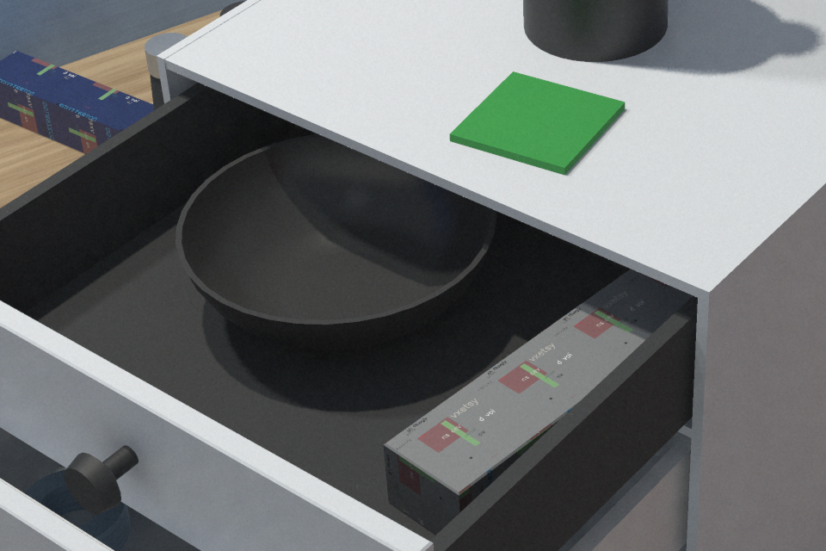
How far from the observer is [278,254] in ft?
3.23

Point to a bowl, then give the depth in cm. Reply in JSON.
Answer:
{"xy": [329, 245], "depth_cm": 99.0}

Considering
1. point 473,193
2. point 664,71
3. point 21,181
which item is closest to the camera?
point 473,193

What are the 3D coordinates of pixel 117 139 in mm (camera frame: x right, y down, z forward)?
(-153, -70, 980)

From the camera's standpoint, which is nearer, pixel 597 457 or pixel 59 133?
pixel 597 457

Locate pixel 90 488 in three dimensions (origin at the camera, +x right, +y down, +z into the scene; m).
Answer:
(-0.137, 0.090, 0.804)

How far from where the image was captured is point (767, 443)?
942 mm

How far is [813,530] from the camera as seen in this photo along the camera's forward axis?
1.05 m

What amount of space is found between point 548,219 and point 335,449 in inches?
5.69

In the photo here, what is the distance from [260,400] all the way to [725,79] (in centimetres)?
28.4

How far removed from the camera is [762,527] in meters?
0.98

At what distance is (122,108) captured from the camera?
152.2 centimetres

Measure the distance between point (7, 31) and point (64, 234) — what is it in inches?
27.09

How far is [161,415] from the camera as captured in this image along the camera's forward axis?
31.14 inches

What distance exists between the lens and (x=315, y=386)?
2.987 ft

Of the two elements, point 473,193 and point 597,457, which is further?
point 473,193

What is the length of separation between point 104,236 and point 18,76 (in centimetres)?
61.7

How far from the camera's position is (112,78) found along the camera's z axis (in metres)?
1.64
